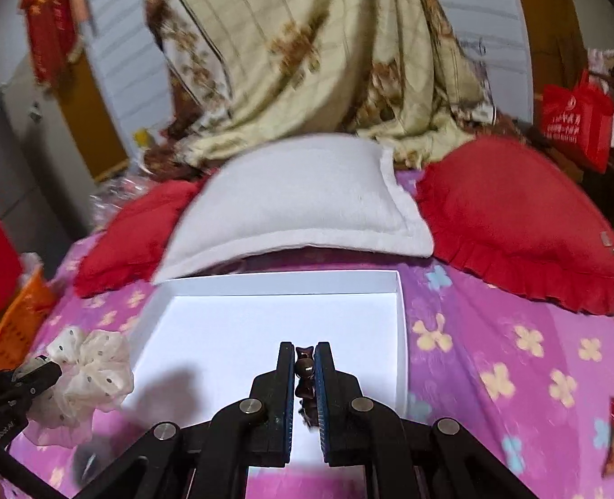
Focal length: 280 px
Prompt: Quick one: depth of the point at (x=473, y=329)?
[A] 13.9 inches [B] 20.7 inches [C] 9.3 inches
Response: [C] 9.3 inches

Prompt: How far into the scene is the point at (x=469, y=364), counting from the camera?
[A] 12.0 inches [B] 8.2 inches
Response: [B] 8.2 inches

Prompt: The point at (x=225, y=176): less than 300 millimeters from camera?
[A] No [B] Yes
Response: [A] No

